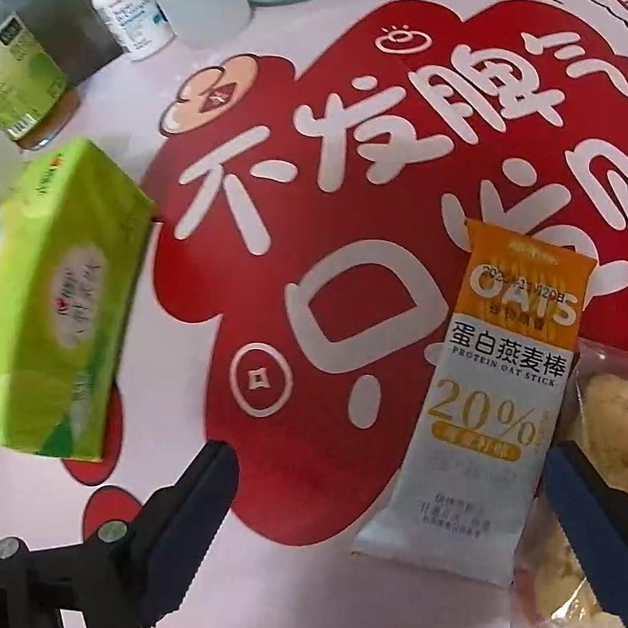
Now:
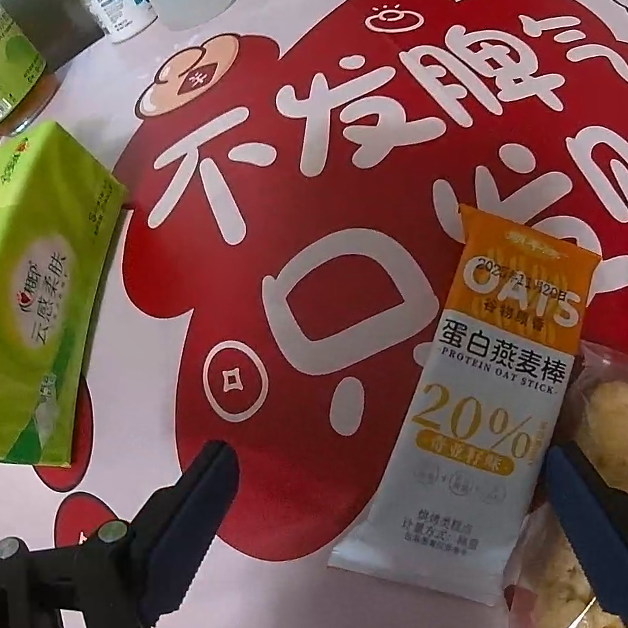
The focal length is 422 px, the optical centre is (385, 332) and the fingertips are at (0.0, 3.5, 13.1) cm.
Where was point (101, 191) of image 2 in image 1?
[131, 204]
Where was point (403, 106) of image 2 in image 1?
[413, 124]
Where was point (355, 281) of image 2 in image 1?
[371, 288]
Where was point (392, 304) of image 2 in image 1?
[405, 308]
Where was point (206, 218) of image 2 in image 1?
[231, 230]
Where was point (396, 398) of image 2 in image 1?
[411, 393]
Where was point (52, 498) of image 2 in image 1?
[81, 492]
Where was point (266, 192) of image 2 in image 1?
[287, 206]
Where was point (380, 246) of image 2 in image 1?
[394, 255]
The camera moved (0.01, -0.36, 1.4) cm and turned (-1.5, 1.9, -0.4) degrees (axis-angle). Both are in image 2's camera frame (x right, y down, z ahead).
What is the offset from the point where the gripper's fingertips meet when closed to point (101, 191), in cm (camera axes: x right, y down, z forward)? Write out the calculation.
Match in image 1: (131, 204)
Lens distortion: too large to triangulate
Depth by eye ≈ 15.0 cm
Right of the camera ≈ -12.8 cm
Down from the camera ≈ -6.3 cm
From the fingertips = (right, down, depth) - fingertips = (-12.8, -6.3, 15.0) - (0.0, 3.5, 13.1) = (-12.8, -9.8, 1.9) cm
Between the fingers? no
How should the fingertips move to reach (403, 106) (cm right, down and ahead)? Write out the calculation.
Match in image 1: (413, 124)
Lens distortion: too large to triangulate
Depth by eye ≈ 17.3 cm
Right of the camera ≈ 0.8 cm
Down from the camera ≈ -10.4 cm
From the fingertips = (right, down, depth) - fingertips = (0.8, -10.4, 17.3) - (0.0, 3.5, 13.1) = (0.8, -13.9, 4.2) cm
Between the fingers? no
